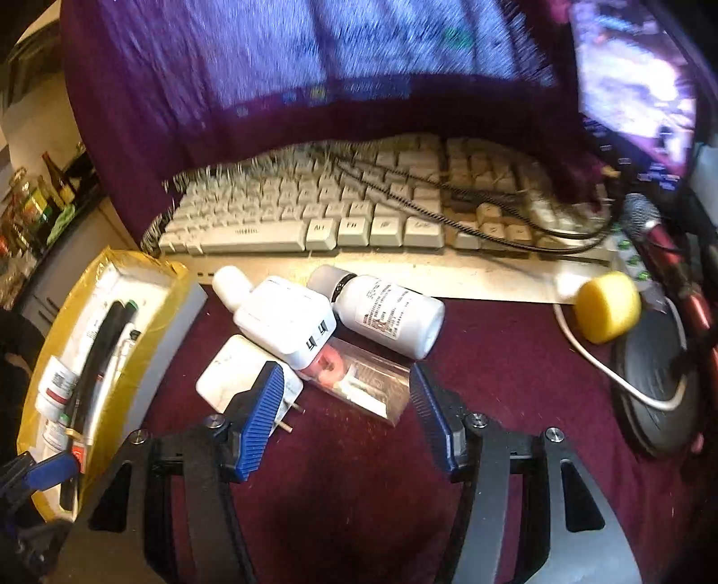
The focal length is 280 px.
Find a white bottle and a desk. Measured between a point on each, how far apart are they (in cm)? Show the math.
White bottle: pixel (391, 314), depth ≈ 13.4 cm
Desk: pixel (516, 359), depth ≈ 13.2 cm
Offset in the image plane ≈ 8.0 cm
Depth offset = 13.4 − 13.2 = 0.2 cm
Straight-line distance = √(offset in the image plane² + depth offset²) = √(8.0² + 0.2²) = 8.0 cm
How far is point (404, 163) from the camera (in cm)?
20.4
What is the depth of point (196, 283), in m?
0.20
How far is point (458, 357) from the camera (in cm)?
14.3
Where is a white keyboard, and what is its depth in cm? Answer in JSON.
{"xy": [314, 224], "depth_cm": 19.6}
